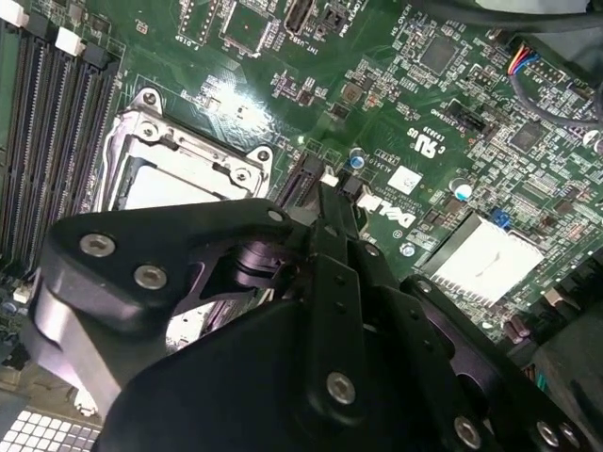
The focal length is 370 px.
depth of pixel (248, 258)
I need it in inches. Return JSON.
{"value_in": 4.5}
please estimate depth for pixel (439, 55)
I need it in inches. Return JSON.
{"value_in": 6.0}
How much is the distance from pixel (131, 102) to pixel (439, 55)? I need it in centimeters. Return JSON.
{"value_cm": 13.4}
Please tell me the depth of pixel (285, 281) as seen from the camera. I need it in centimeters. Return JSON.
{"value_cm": 11.8}
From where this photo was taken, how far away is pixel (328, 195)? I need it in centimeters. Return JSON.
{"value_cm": 15.6}
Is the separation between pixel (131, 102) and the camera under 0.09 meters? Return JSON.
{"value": false}
